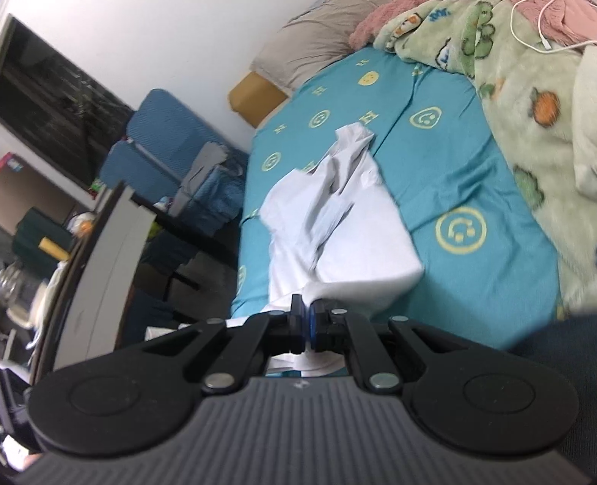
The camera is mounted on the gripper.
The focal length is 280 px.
Depth reading at the spot at x=521, y=230? Report lengths in m. Round it. Digits only.
0.29
Find the real distance, not the image one, between the spot at x=214, y=114 and the spot at x=282, y=154. Report lengths in m. Round it. Digits only.
0.77
Tell me if the spot at x=272, y=344 is nearer to the camera than 0.06 m. Return a boolean.
false
Please report the distance between the lens and the spot at x=282, y=154. Report lengths in m. Round it. Digits only.
0.83
What's the range from the camera to the spot at x=99, y=187? Report lengths in m. Round it. Digits only.
1.58
